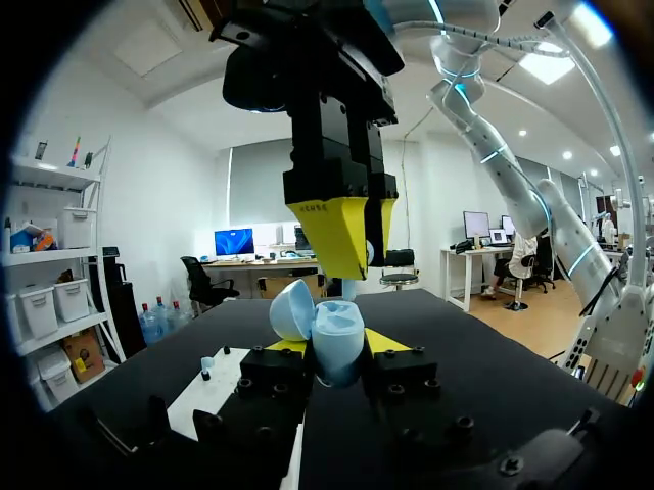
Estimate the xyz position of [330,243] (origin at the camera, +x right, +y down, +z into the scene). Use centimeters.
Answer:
(-0.2, -0.2, 8.1)

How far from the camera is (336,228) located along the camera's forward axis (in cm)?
7.4

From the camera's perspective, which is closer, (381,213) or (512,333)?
(381,213)

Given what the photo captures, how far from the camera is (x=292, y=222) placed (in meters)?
2.904

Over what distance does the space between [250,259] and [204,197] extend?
1278mm

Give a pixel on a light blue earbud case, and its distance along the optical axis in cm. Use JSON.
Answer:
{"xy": [336, 346], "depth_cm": 9.1}

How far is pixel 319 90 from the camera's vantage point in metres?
0.063

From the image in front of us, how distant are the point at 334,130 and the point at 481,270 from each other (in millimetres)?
3224

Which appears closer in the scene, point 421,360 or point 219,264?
point 421,360

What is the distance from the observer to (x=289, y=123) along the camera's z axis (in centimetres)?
240.2

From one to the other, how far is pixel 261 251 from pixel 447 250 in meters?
2.468

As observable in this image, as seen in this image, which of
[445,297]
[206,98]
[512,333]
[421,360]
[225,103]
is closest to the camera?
[421,360]

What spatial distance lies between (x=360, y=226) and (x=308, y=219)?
0.063ft

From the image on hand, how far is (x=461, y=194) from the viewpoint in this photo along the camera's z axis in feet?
8.307

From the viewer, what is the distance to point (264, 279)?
4.872 ft

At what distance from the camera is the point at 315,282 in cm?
151.3

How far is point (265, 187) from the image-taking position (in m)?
2.891

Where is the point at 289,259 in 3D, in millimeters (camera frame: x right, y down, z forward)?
(-542, 121, 2421)
